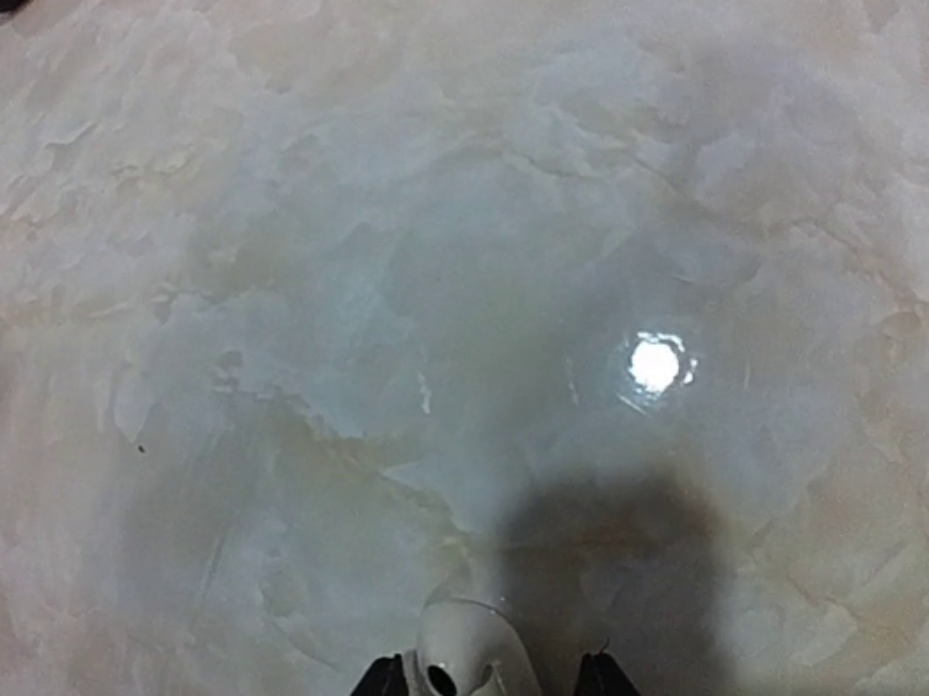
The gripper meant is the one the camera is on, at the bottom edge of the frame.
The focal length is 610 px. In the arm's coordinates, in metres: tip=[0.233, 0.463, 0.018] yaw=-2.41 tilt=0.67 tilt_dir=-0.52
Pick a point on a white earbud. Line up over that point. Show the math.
White earbud: pixel (475, 680)
Spot straight below the gripper: (490, 684)
Offset right in the image ~ -0.002 m
Offset up in the image ~ 0.002 m
Image right, in the arm's axes = (cos(yaw), sin(yaw)) = (cos(-2.41), sin(-2.41)) = (-0.744, -0.668)
Image up, in the arm's axes = (-sin(yaw), cos(yaw)) = (0.668, -0.744)
Move = offset right * image right + offset up * image up = -0.002 * (-0.744, -0.668) + 0.002 * (0.668, -0.744) = (0.003, 0.000) m
Goal = tip + move = (0.233, 0.463) + (0.003, 0.000) = (0.236, 0.463) m
Length of the move = sqrt(0.003**2 + 0.000**2) = 0.003 m
Already lined up (within 0.02 m)? 0.003 < 0.02, so yes
